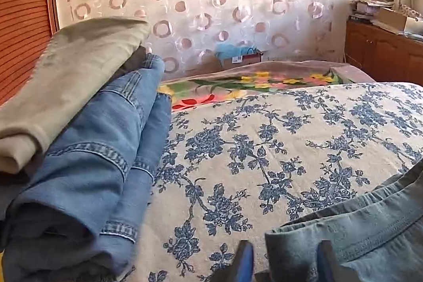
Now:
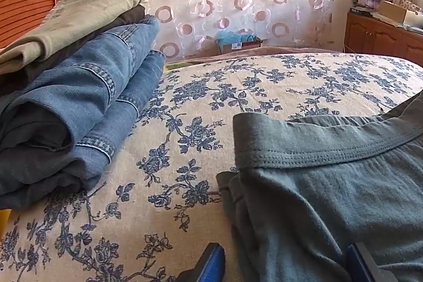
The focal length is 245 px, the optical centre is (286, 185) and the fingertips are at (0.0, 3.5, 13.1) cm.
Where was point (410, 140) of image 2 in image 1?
out of view
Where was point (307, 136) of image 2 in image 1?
[336, 234]
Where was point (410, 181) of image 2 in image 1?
out of view
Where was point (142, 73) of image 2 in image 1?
[150, 127]
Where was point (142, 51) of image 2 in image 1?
[149, 104]
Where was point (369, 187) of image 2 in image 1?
[394, 273]
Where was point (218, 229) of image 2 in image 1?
out of view
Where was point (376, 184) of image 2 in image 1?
[400, 268]
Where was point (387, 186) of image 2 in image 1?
[409, 269]
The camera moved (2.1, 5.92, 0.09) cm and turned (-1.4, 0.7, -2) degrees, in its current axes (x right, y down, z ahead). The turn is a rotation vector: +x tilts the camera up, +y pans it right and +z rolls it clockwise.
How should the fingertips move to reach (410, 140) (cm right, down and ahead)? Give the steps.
Same point in image 1: out of view, so can't triangulate
Depth by eye: about 16.9 cm
Right of the camera: about 9.5 cm
Down from the camera: about -3.5 cm
From the fingertips = (right, down, depth) - fingertips = (9.5, -3.5, 16.9) - (0.0, 3.5, 13.1) = (9.5, -7.0, 3.8) cm
Would the fingertips close on that exact spot? no
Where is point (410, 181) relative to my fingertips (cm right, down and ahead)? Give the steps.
Same point in image 1: out of view, so can't triangulate
Depth by eye: about 14.4 cm
Right of the camera: about 8.1 cm
Down from the camera: about -0.2 cm
From the fingertips = (right, down, depth) - fingertips = (8.1, -0.2, 14.4) - (0.0, 3.5, 13.1) = (8.1, -3.7, 1.3) cm
Would the fingertips close on that exact spot? no
